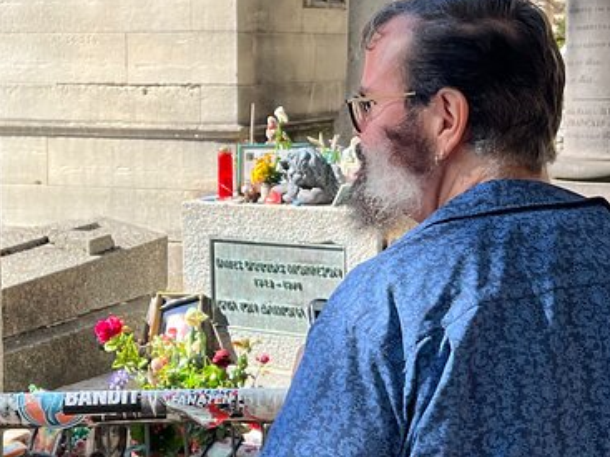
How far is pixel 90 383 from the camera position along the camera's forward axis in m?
8.10

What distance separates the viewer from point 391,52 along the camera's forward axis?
5.77ft

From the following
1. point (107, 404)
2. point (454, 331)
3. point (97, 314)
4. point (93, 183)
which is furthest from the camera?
point (93, 183)

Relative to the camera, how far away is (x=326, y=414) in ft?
5.25

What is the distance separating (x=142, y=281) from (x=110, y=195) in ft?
12.2

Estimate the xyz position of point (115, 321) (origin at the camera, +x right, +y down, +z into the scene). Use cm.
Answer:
(-83, 41, 616)

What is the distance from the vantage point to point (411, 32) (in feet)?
5.73

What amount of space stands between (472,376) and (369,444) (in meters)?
0.14

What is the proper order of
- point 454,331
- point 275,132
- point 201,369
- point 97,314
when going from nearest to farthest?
point 454,331
point 201,369
point 97,314
point 275,132

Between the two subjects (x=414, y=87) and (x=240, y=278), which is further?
(x=240, y=278)

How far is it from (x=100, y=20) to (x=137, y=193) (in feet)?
5.20

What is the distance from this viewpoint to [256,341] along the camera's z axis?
338 inches

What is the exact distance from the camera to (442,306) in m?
1.58

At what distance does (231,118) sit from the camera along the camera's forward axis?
39.6 ft

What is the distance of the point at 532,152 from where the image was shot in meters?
1.75

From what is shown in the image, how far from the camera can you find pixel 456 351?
1560 mm

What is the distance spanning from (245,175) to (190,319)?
3318 millimetres

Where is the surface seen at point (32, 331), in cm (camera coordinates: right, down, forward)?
(-153, 58, 783)

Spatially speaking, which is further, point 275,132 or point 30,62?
point 30,62

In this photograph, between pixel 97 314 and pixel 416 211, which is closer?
pixel 416 211

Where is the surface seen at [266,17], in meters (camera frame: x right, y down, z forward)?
(-0.34, -1.87, 12.45)

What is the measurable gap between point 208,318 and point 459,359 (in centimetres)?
523

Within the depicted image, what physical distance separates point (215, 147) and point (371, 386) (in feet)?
34.4
